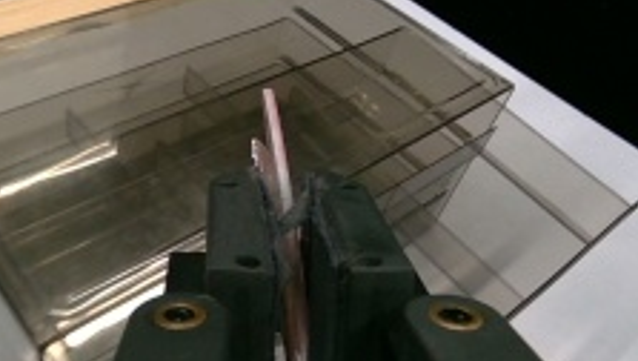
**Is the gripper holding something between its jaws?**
Yes, a thin pinkish item is held between the jaws.

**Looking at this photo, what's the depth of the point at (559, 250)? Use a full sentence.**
The distance between the lens and the point at (559, 250) is 29.5 cm.

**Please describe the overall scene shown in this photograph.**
A dark gripper with two jaws holds a thin, pinkish item upright in the foreground. Behind it is a transparent, smoke-tinted plastic container with internal dividers, resting on a pale surface. The upper right corner of the background is dark.

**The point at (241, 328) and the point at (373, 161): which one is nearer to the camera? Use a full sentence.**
Comparing how far the point at (241, 328) and the point at (373, 161) are from the camera, the nearer is the point at (241, 328).

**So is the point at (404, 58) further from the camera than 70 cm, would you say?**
no

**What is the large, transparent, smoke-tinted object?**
A plastic organizer box with compartments

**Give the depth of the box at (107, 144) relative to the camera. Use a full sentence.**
From where the picture was taken, the box at (107, 144) is about 25.5 cm away.

